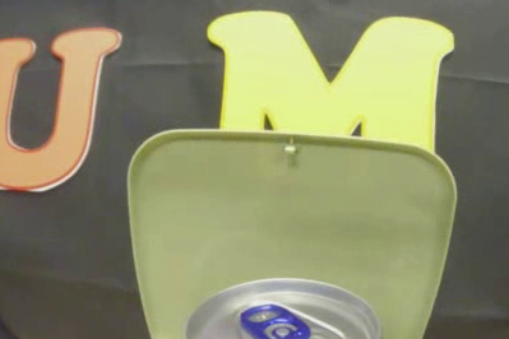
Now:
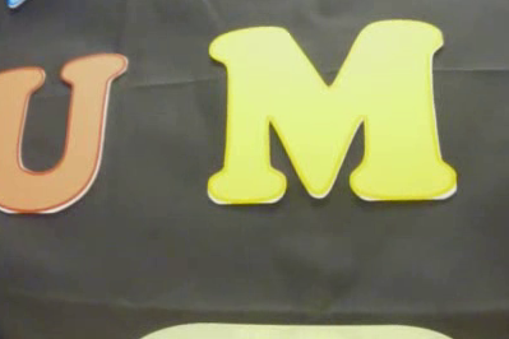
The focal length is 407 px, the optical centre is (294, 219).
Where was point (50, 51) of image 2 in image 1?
[41, 22]
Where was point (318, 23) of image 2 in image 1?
[325, 13]
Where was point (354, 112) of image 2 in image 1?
[352, 112]
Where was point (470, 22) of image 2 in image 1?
[485, 28]
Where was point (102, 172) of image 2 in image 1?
[92, 153]
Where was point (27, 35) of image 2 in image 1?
[18, 3]
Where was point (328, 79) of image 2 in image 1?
[330, 74]
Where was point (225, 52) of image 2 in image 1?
[223, 36]
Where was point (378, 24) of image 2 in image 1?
[388, 21]
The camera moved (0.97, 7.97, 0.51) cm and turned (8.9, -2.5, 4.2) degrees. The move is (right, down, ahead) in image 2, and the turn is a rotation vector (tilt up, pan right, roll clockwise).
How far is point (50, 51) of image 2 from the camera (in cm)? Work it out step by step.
Same point in image 1: (41, 22)
Lens distortion: too large to triangulate
Estimated depth ≈ 56.5 cm
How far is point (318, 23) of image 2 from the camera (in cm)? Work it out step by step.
Same point in image 1: (325, 13)
Lens distortion: too large to triangulate
Estimated depth ≈ 53.6 cm
